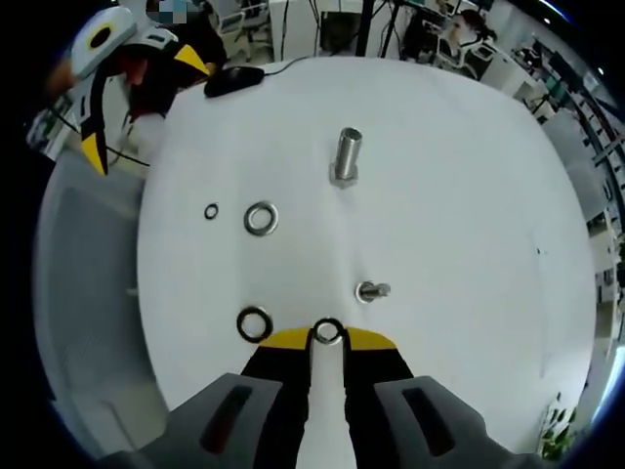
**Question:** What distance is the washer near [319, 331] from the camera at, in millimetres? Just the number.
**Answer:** 126

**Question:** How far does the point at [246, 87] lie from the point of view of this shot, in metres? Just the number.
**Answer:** 0.269

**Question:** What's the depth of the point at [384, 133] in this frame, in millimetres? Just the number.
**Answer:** 239

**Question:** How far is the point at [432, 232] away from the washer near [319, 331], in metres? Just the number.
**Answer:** 0.157

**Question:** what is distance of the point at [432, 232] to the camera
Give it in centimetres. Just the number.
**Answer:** 20.0

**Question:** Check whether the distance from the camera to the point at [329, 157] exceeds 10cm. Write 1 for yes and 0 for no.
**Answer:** 1

